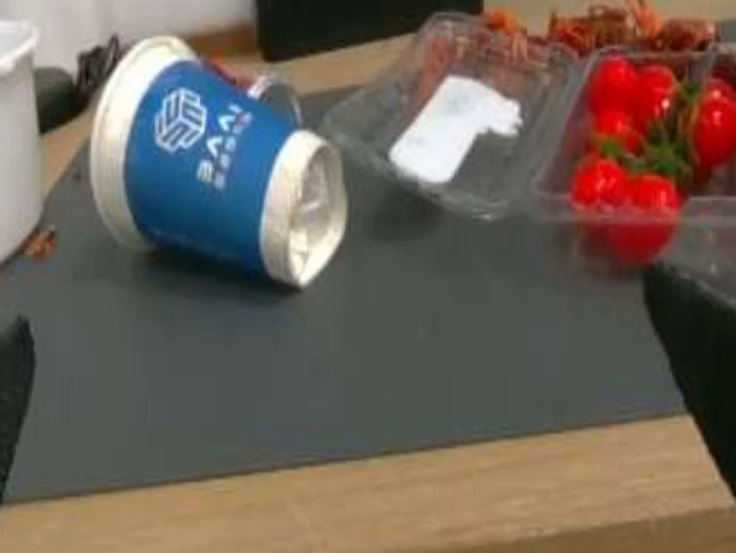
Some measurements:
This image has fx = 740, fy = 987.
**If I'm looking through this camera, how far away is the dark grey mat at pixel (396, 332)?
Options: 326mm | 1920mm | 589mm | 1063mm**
326mm

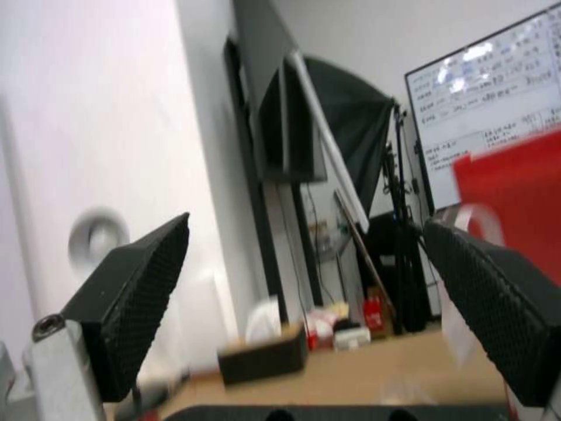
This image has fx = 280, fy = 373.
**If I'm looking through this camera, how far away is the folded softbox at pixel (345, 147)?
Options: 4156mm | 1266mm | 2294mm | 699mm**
1266mm

